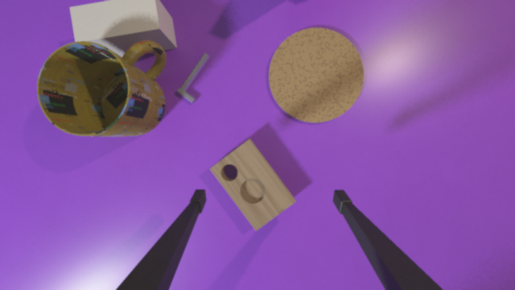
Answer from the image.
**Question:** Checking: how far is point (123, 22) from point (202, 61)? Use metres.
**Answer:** 0.075

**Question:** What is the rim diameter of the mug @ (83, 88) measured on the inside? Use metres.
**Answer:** 0.073

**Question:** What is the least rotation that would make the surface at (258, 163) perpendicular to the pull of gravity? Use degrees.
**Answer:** 0

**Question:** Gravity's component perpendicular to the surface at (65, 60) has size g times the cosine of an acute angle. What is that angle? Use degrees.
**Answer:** 89

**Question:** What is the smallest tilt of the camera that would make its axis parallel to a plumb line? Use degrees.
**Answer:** 1

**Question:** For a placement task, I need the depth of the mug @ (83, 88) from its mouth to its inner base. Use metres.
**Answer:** 0.062

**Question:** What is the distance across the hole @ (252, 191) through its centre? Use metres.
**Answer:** 0.026

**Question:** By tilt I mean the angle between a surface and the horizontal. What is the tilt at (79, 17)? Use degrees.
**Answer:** 0

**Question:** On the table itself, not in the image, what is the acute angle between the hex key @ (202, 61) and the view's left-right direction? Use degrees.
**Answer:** 54

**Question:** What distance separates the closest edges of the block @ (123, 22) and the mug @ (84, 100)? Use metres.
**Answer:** 0.013

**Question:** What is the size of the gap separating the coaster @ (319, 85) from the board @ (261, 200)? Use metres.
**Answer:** 0.048

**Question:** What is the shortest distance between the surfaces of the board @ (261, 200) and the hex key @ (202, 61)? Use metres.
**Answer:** 0.070

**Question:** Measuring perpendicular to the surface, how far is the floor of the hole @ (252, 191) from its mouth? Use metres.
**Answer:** 0.005

